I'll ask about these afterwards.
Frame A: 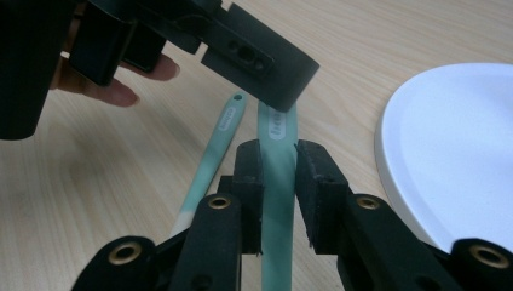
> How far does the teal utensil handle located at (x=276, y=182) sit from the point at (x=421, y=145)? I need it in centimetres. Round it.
13
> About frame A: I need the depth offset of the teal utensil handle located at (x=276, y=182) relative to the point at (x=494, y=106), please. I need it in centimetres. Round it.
-10
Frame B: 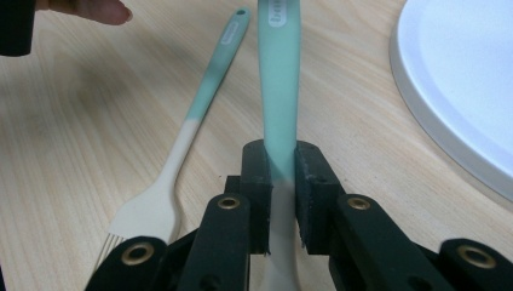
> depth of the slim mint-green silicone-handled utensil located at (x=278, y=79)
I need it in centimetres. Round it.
8
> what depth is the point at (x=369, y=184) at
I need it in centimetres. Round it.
13
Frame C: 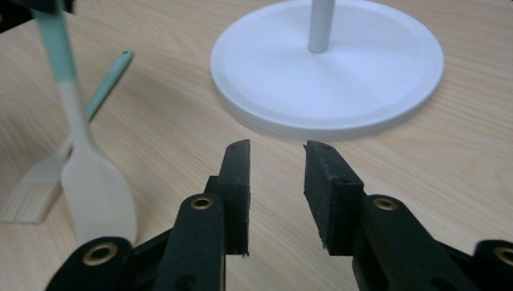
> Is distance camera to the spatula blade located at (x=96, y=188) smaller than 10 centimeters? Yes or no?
No
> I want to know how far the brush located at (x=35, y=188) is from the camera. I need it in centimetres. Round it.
19
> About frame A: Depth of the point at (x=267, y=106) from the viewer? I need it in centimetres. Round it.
9
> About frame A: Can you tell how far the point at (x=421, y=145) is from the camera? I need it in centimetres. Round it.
17
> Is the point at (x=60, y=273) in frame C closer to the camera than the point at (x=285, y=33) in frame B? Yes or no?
Yes
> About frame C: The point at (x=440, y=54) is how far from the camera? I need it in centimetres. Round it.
22
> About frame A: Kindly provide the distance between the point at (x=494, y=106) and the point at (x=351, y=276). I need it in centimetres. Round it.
20
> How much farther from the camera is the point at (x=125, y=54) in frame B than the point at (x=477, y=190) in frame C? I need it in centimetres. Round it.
3
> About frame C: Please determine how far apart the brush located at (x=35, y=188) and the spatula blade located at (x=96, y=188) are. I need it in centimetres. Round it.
7
